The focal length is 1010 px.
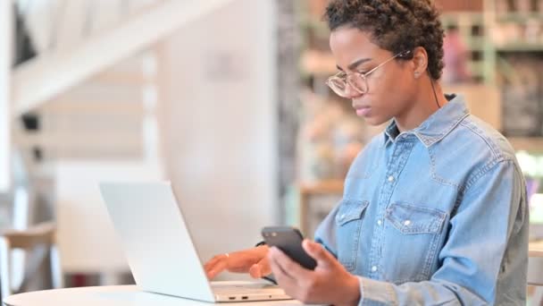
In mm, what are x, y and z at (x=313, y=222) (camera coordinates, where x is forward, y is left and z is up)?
(5352, -225, -367)

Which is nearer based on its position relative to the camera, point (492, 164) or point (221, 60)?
point (492, 164)

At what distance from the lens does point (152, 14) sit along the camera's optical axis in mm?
5812

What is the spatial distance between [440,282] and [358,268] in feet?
0.82

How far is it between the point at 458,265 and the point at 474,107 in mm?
4410

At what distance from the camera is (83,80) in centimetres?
570

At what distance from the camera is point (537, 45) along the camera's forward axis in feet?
22.9

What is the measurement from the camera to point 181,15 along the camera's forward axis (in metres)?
5.81

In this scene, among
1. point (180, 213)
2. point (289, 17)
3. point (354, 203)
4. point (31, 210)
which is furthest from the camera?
point (289, 17)

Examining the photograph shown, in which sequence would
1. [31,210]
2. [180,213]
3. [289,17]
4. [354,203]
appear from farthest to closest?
[289,17]
[31,210]
[354,203]
[180,213]

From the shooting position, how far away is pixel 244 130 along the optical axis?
722 centimetres

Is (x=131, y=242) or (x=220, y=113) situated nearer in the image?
(x=131, y=242)

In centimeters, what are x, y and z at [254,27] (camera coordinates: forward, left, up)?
(719, 12, 89)

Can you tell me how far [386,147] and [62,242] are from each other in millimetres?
3942

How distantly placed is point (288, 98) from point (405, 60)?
5.31 metres

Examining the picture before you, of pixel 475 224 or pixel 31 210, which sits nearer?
pixel 475 224

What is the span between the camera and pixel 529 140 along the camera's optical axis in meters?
6.91

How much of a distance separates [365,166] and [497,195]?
0.37m

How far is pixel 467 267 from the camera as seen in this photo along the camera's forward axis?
151cm

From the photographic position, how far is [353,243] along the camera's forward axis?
1.77m

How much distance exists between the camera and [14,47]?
18.2ft

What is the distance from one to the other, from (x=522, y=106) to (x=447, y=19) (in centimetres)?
79

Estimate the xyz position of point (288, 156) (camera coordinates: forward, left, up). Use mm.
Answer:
(7016, -115, -22)
